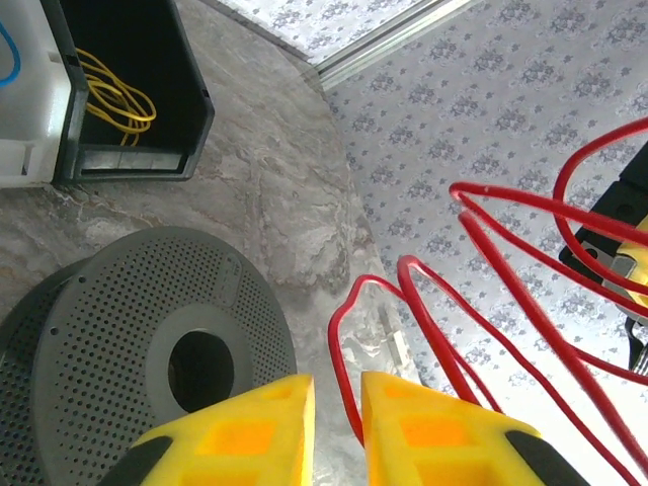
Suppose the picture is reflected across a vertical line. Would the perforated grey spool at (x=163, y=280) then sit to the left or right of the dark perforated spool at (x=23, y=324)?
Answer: left
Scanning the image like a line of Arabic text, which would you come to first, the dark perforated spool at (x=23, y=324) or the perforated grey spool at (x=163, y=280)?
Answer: the perforated grey spool
